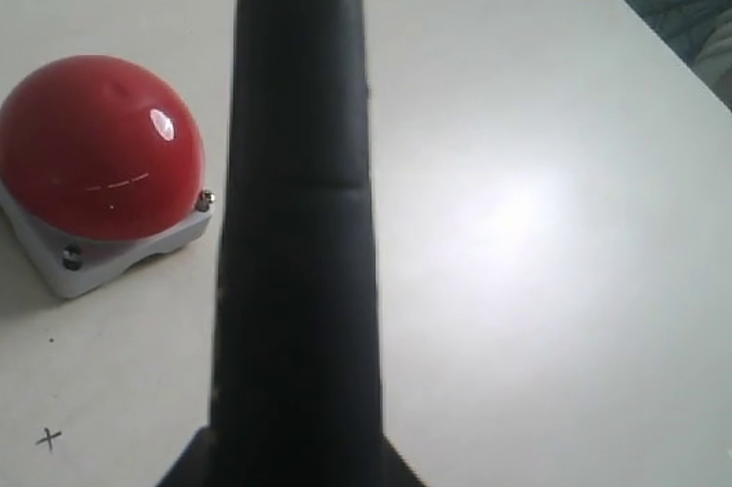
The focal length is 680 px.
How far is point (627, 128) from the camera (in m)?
0.593
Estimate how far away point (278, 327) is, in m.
0.074
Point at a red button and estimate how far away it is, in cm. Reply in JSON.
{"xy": [98, 151], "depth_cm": 27.5}
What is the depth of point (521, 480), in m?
0.367
